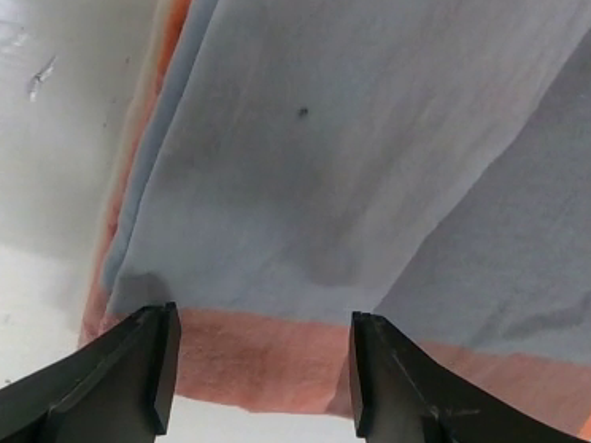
[INFO] depth reading for the surface at (393, 223): 14.3 centimetres
[INFO] distance camera to the surface at (488, 286): 16.3 centimetres
[INFO] the surface at (224, 373) depth: 16.4 centimetres
[INFO] nearest to cam (the surface at (88, 380)|the surface at (269, 316)): The surface at (88, 380)
